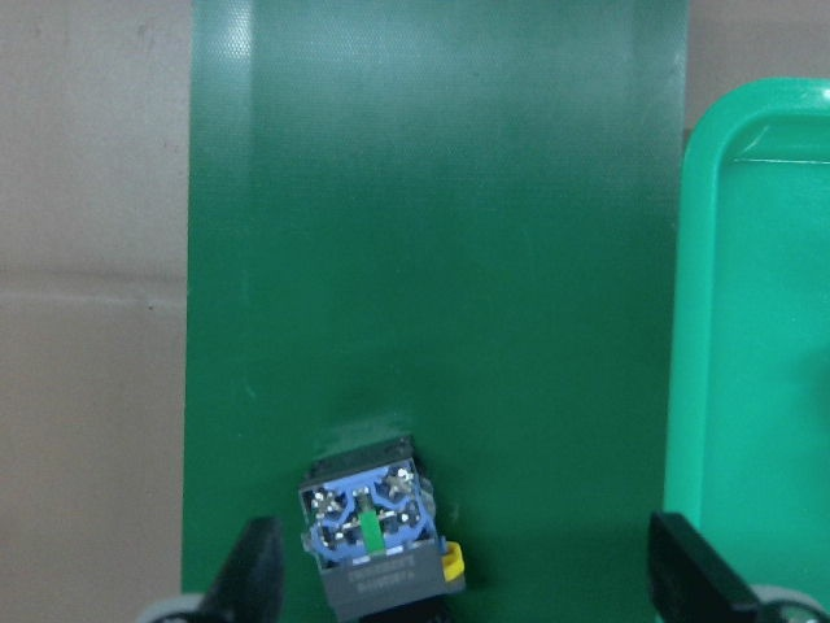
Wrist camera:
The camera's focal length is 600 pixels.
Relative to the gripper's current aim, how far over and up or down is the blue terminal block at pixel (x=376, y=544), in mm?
left by 23 mm, down by 5 mm
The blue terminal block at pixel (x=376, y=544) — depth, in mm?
about 164 mm
